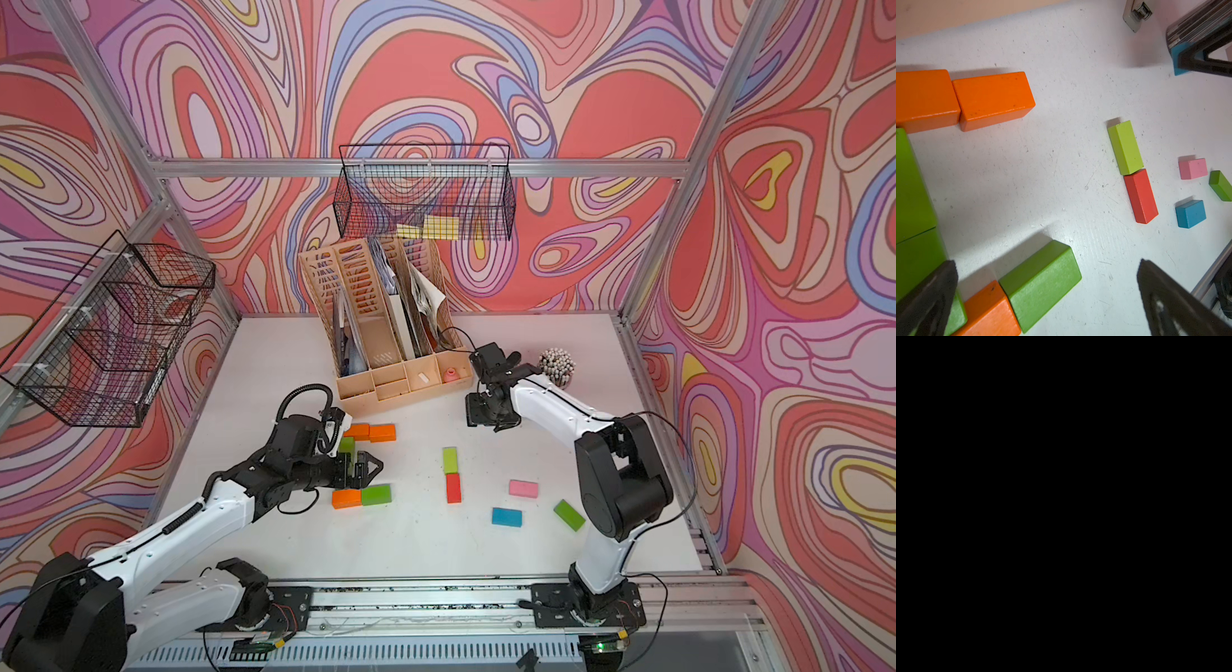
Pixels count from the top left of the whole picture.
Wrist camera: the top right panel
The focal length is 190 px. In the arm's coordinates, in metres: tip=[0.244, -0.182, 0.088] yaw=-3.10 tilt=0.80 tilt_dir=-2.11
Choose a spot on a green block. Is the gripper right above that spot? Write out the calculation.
Green block: pixel (1040, 282)
Spot straight below the gripper: (1001, 243)
Gap right in the image ≈ 0.022 m
Gap up in the image ≈ -0.023 m
Image right, in the arm's axes = (cos(yaw), sin(yaw)) = (cos(-3.10), sin(-3.10)) = (-0.999, -0.042)
Image up, in the arm's axes = (-sin(yaw), cos(yaw)) = (0.042, -0.999)
Move = gap right × image right + gap up × image up = 0.022 × (-0.999, -0.042) + (-0.023) × (0.042, -0.999) = (-0.023, 0.022) m
Goal = tip + move = (0.244, -0.182) + (-0.023, 0.022) = (0.221, -0.160) m
Distance to move = √((-0.023)² + 0.022²) = 0.032 m
Lined up (within 0.02 m)? 0.032 ≥ 0.02, so no
